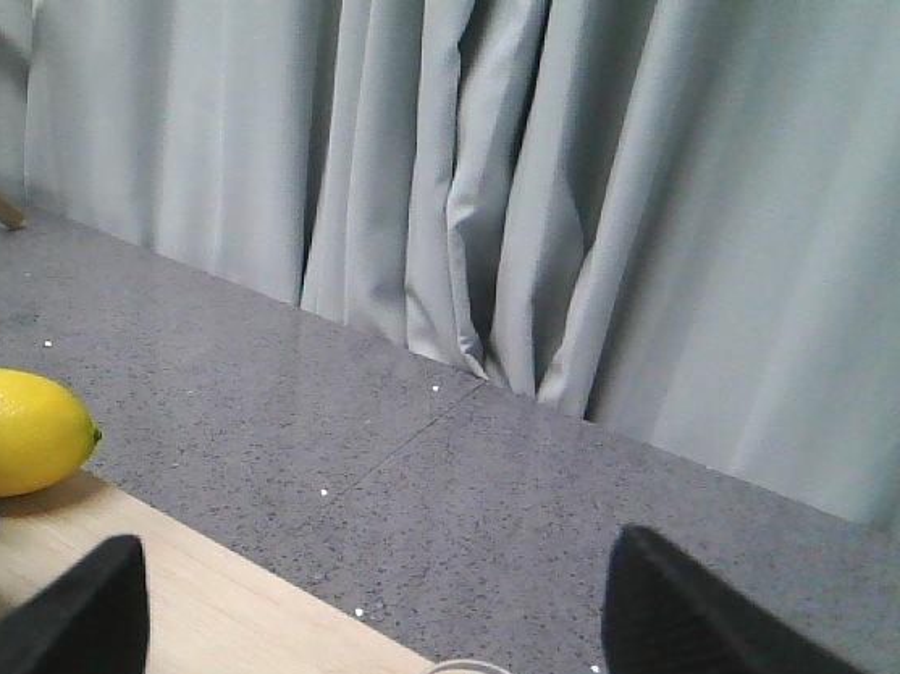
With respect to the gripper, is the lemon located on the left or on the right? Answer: left
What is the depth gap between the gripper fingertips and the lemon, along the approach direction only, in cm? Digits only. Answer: 25.4
